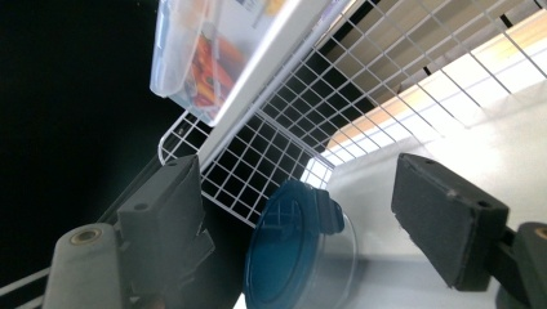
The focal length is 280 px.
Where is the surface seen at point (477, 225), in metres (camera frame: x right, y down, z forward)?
(0.046, 0.016, 0.063)

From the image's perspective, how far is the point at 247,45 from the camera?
165 mm

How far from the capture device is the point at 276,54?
5.21 inches

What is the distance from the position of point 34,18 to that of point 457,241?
171.2 centimetres

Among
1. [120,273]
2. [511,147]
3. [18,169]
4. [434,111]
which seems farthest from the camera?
[18,169]

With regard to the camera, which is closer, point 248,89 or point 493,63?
point 248,89

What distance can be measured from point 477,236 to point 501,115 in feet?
0.750

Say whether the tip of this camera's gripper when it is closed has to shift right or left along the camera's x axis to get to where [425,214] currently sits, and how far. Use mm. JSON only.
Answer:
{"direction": "right", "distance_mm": 36}

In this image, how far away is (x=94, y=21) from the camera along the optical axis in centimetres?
135.8

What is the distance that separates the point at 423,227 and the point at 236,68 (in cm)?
14.5

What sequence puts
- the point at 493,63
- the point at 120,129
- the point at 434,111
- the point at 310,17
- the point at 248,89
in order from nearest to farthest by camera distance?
the point at 310,17
the point at 248,89
the point at 493,63
the point at 434,111
the point at 120,129

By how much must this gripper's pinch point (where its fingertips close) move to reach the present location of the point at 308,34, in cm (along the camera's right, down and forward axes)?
(0.6, -5.7, 0.4)

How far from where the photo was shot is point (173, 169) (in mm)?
91

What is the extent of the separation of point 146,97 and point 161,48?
4.480 feet

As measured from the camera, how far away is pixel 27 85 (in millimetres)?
1163

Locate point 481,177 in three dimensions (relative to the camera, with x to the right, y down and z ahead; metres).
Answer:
(0.161, 0.018, 0.215)

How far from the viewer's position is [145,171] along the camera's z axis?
1.321 m

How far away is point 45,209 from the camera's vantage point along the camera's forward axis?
1.103 metres

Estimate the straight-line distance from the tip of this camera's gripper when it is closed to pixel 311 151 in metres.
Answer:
0.341

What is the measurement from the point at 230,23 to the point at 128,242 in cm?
13.0

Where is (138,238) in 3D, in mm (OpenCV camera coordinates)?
(-33, 21, 68)

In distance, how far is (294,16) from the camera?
11.3cm

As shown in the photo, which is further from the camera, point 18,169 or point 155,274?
point 18,169

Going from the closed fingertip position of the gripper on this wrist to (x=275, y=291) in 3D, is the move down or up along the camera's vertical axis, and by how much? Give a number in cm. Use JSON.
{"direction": "down", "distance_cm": 12.1}

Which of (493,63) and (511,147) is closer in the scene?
(511,147)

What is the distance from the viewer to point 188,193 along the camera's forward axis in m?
0.090

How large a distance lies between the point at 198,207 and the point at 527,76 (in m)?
0.288
